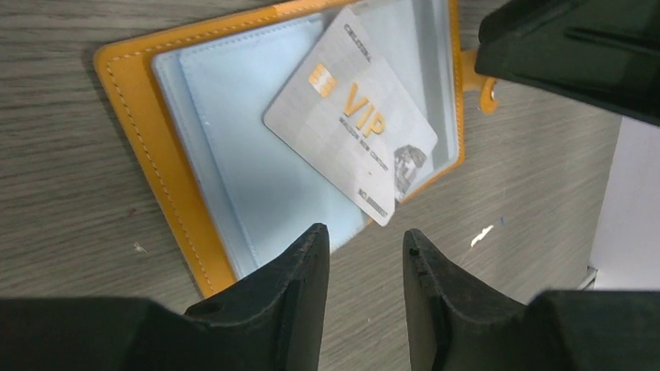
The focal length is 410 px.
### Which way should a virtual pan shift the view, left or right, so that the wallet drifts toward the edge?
right

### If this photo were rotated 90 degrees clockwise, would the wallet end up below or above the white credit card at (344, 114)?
above

